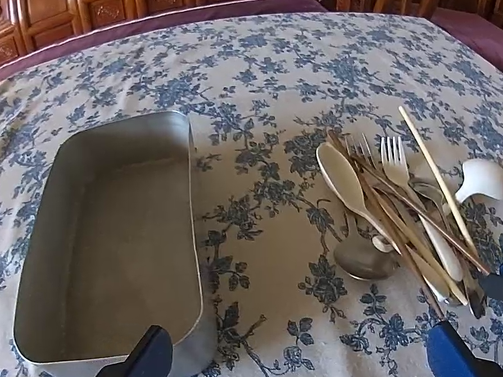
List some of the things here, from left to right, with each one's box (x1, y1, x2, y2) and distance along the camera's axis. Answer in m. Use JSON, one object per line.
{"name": "metal spoon", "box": [333, 226, 398, 281], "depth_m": 0.253}
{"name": "metal fork", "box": [345, 134, 383, 172], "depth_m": 0.335}
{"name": "wooden chopstick", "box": [359, 174, 445, 320], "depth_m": 0.272}
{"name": "metal fork", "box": [380, 137, 470, 305], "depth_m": 0.331}

